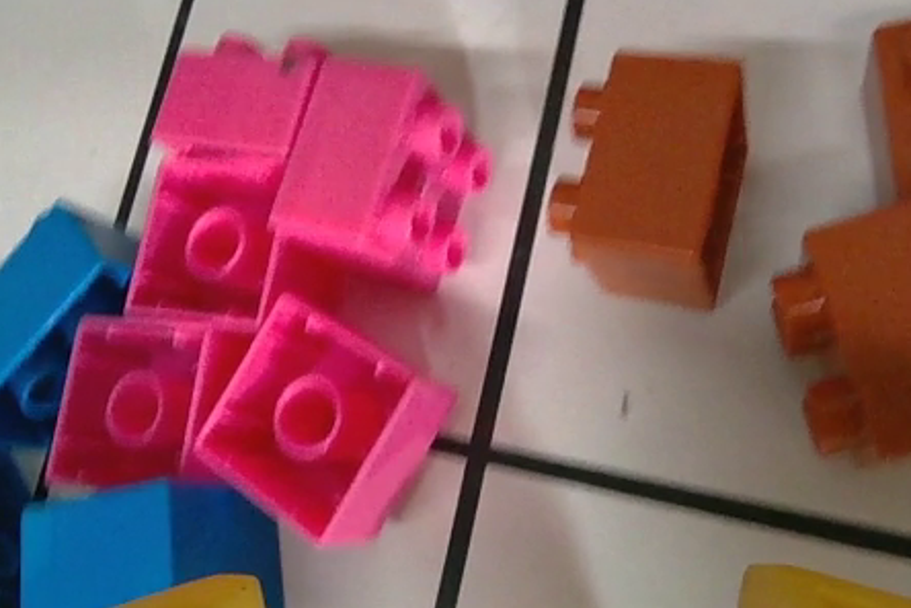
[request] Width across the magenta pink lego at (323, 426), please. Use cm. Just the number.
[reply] 3.6
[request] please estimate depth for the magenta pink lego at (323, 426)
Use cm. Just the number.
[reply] 13.9
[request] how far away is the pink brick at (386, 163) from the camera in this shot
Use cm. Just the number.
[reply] 13.2
